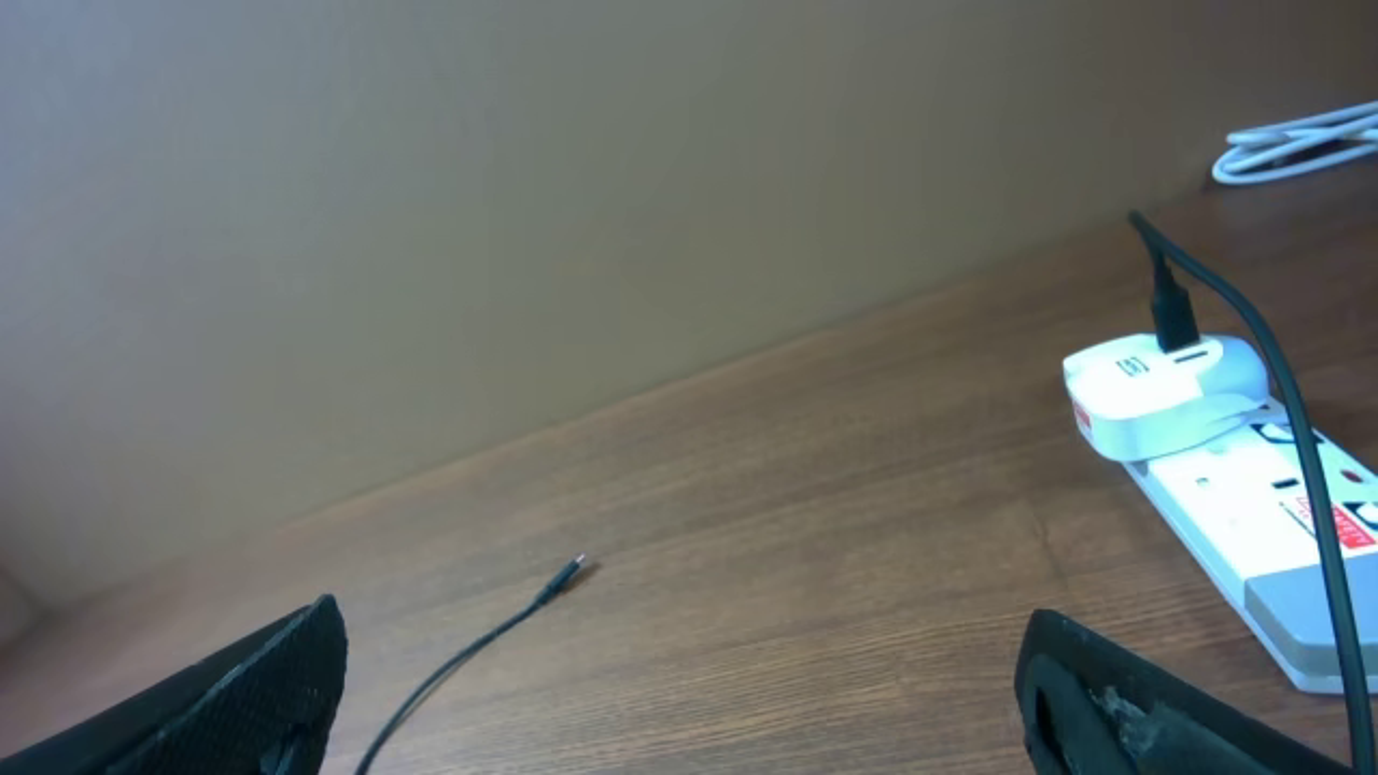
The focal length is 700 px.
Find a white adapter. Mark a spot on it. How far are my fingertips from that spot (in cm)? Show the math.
Where the fingertips would meet: at (680, 642), depth ≈ 9.5 cm
White adapter: at (1159, 399), depth ≈ 28.5 cm
Forward = object depth - fingertip depth = 28.5 - 9.5 = 19.0 cm
Right of the fingertips ≈ 19.7 cm
Down from the fingertips ≈ -2.9 cm
Distance = √(forward² + right² + down²) = √(19.0² + 19.7² + (-2.9)²) = 27.5 cm
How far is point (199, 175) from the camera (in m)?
0.598
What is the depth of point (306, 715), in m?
0.086
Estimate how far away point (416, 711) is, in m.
0.399
